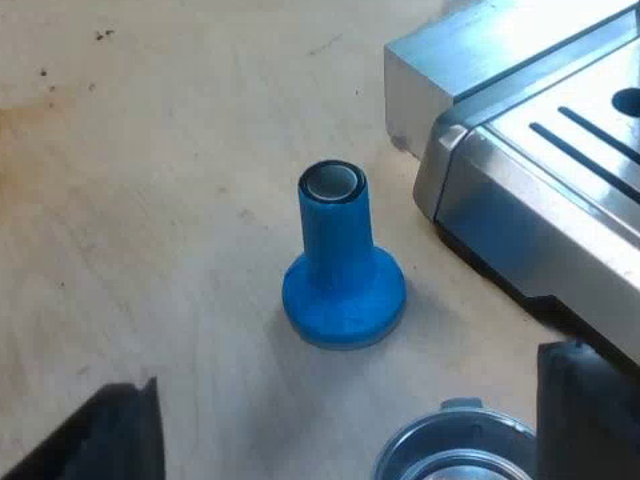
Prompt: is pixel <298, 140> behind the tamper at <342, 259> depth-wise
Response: Yes.

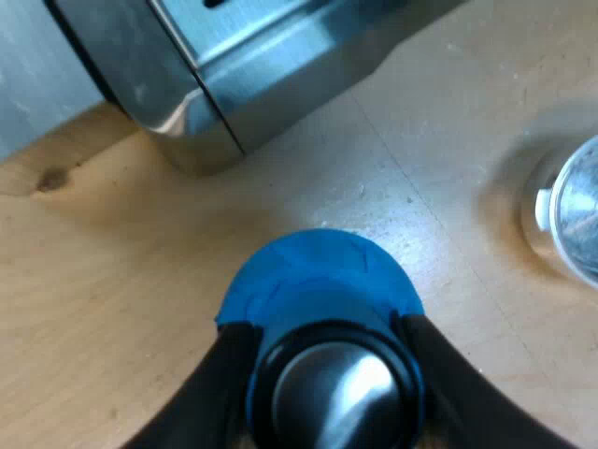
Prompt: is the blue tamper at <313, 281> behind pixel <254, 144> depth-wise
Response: No.

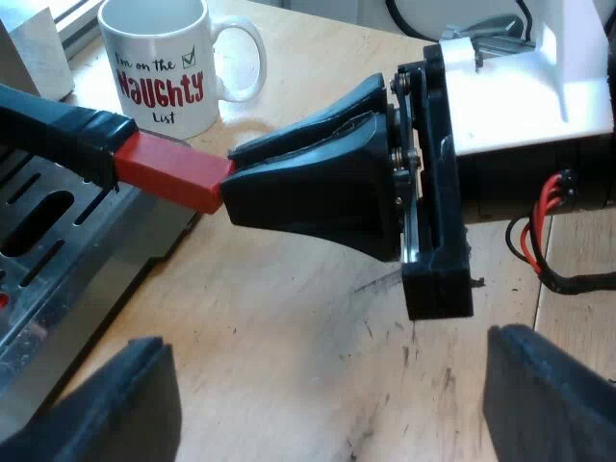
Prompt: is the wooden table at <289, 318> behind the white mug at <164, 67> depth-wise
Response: No.

